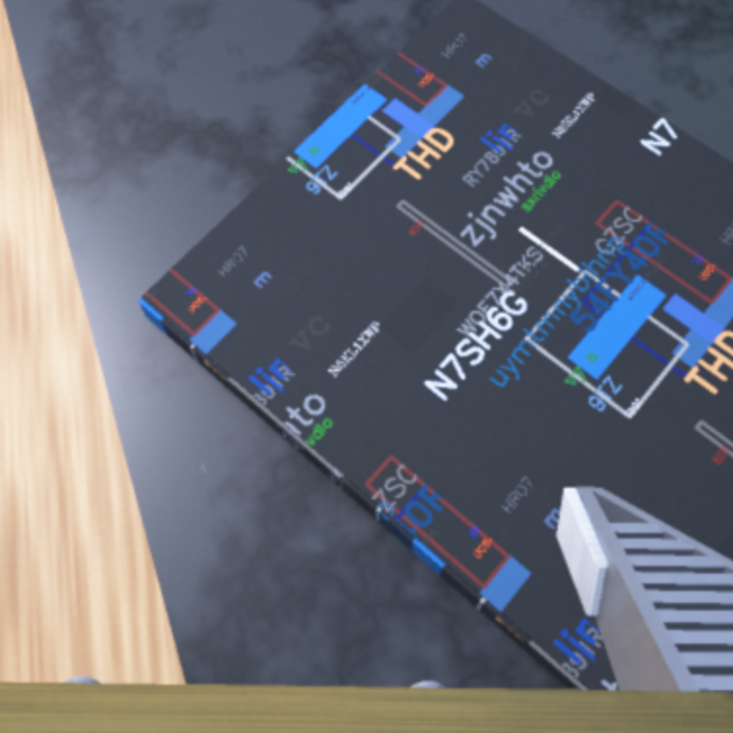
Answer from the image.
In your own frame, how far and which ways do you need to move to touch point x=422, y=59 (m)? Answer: Shift 0.044 meters to the right, 0.029 meters up and 0.167 meters forward.
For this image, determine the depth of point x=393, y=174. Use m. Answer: I'd say 0.284 meters.
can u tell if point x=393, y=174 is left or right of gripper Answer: Right for point x=393, y=174.
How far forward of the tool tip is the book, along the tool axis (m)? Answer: The book is 0.098 meters ahead.
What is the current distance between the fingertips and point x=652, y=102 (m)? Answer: My estimate: 0.198 meters.
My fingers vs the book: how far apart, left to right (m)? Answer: Probably 0.081 meters to the right.
